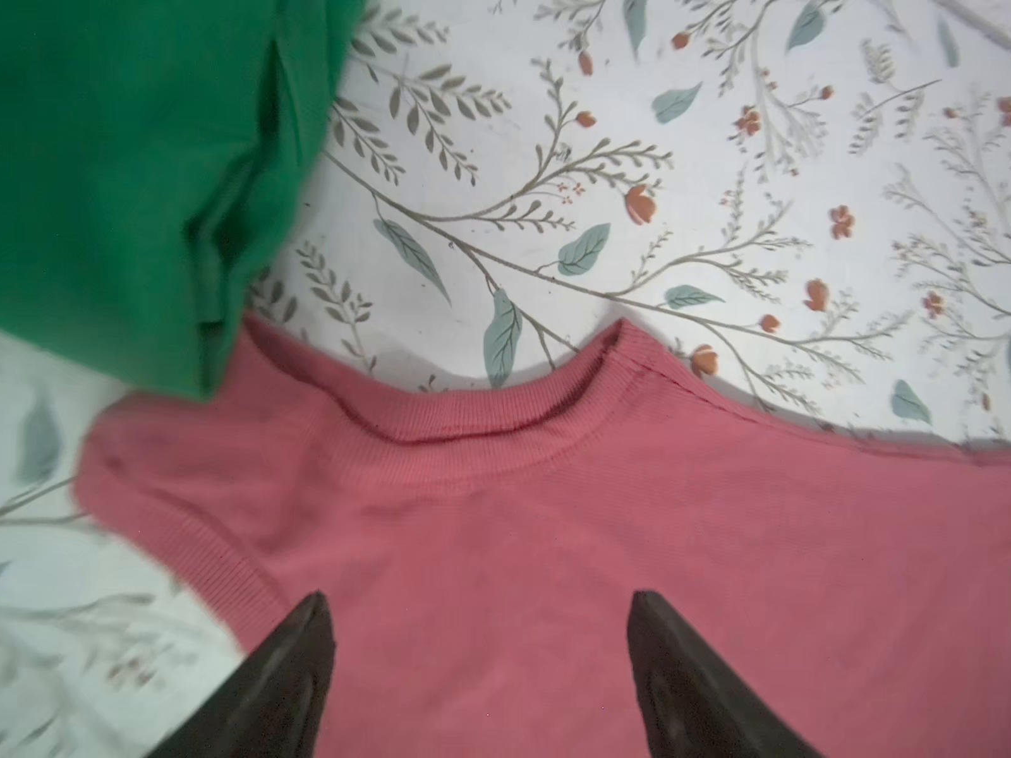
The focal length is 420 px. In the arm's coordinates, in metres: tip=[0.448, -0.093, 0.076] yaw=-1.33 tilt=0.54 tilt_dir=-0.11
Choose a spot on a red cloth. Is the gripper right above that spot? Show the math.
Red cloth: at (878, 575)
Going straight down, the gripper lands at: (443, 518)
Gap right in the image: about 0.228 m
Gap up in the image: about -0.041 m
Image right, in the arm's axes = (cos(yaw), sin(yaw)) = (cos(-1.33), sin(-1.33)) = (0.238, -0.971)
Image up, in the arm's axes = (-sin(yaw), cos(yaw)) = (0.971, 0.238)
Move = gap right * image right + gap up * image up = 0.228 * (0.238, -0.971) + (-0.041) * (0.971, 0.238) = (0.014, -0.231) m
Goal = tip + move = (0.448, -0.093) + (0.014, -0.231) = (0.462, -0.324) m
Length of the move = sqrt(0.014^2 + (-0.231)^2) = 0.231 m
Lined up (within 0.02 m)? 0.231 >= 0.02, so no
